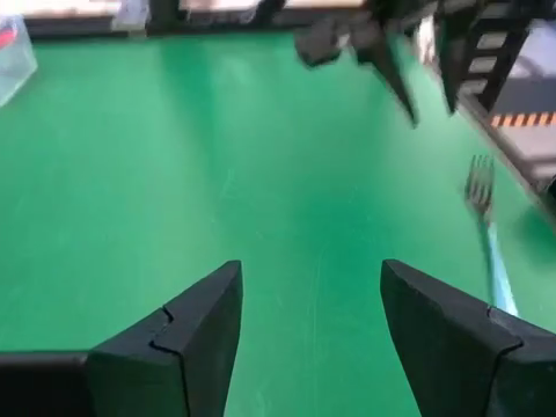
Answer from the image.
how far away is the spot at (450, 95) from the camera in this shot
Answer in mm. 290 mm.
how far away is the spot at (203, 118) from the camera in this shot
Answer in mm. 425 mm.
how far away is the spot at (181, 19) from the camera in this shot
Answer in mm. 574 mm.
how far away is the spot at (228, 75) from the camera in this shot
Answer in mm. 494 mm.
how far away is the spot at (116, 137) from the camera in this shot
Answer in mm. 399 mm.
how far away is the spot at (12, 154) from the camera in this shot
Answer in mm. 378 mm.
